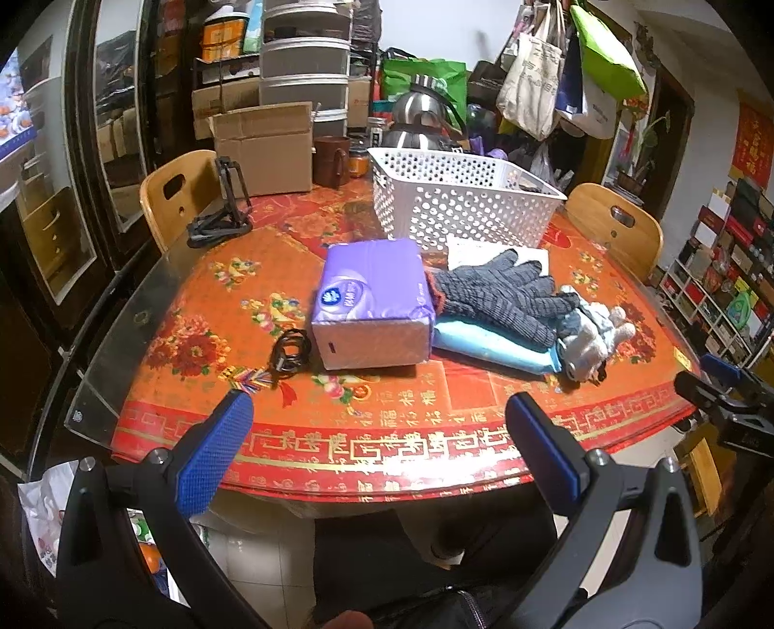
Q: If a gripper meant to grasp the rightmost of the grey knitted glove seen at <498, 293> or the purple tissue pack seen at <375, 315> in the image slipped onto the other one, which did it end up grasping?
A: the purple tissue pack
Q: Suppose the camera were aimed squarely at the grey knitted glove seen at <498, 293>. Which way, right or left, should it pan to center the purple tissue pack seen at <375, 315>?
A: left
